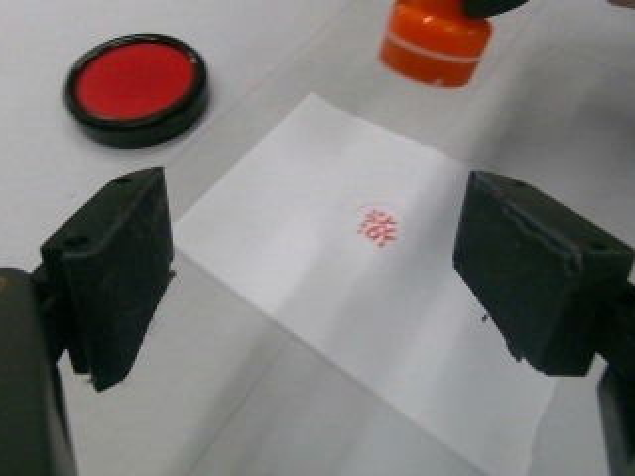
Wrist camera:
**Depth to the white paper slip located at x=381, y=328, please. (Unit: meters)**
0.156

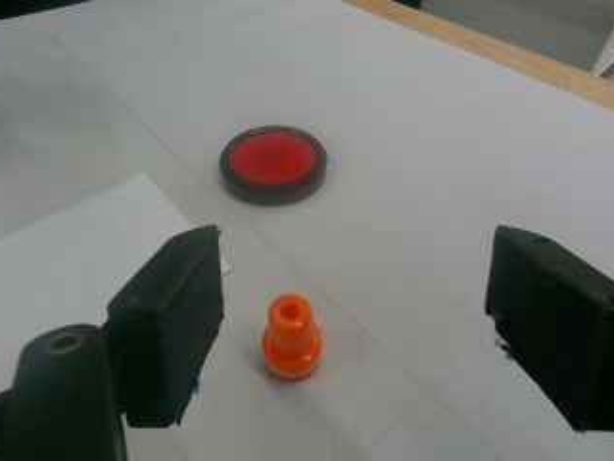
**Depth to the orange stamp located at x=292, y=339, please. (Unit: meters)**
0.165

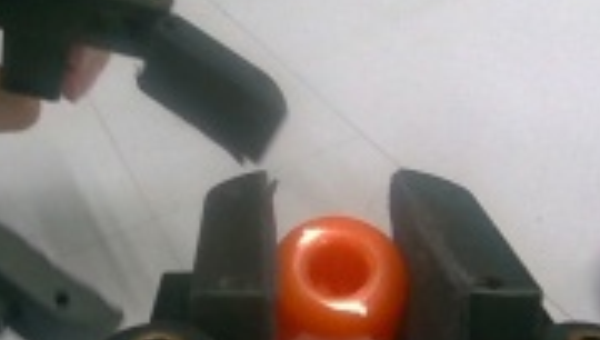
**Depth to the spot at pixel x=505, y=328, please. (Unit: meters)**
0.070

